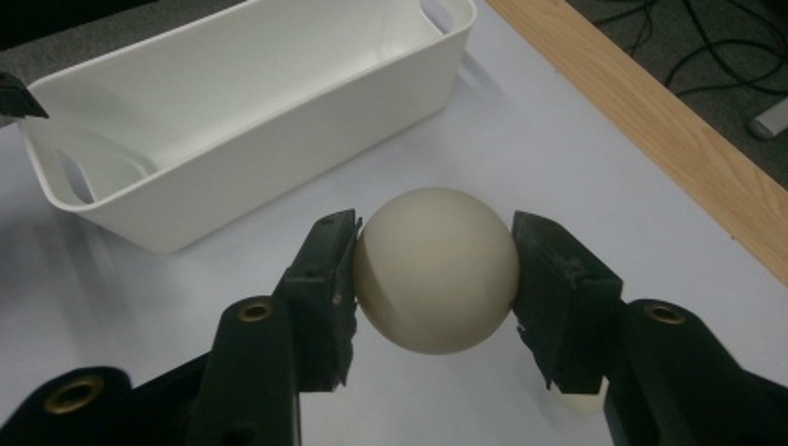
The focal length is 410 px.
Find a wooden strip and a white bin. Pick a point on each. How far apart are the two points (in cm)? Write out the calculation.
Wooden strip: pixel (740, 196), depth ≈ 35.0 cm
White bin: pixel (212, 116), depth ≈ 32.3 cm
Offset in the image plane ≈ 45.2 cm
Depth offset = 35.0 - 32.3 = 2.7 cm
Distance = sqrt(offset in the image plane^2 + depth offset^2) = sqrt(45.2^2 + 2.7^2) = 45.3 cm
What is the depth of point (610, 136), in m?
0.35
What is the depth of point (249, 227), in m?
0.30
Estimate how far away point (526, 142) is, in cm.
34.5
